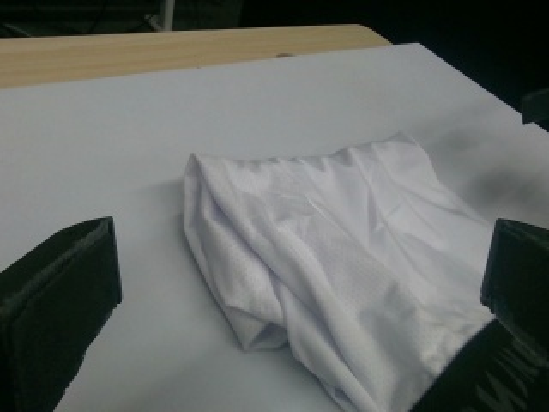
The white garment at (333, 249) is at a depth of 18.5 centimetres.
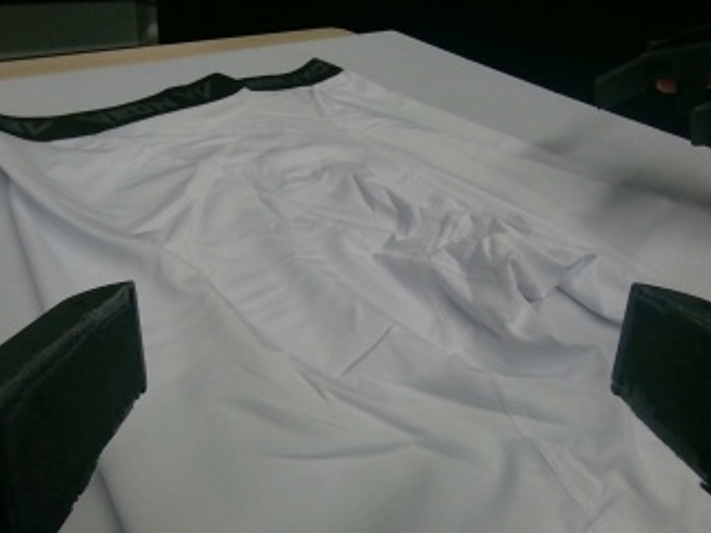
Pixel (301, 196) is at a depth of 29.2 centimetres.
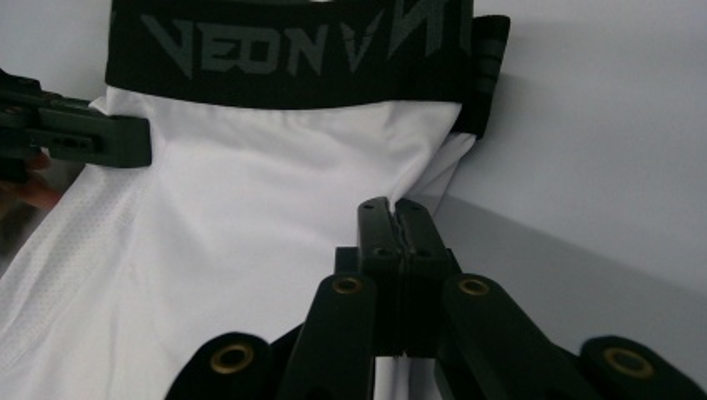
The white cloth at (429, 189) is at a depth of 10.0 centimetres.
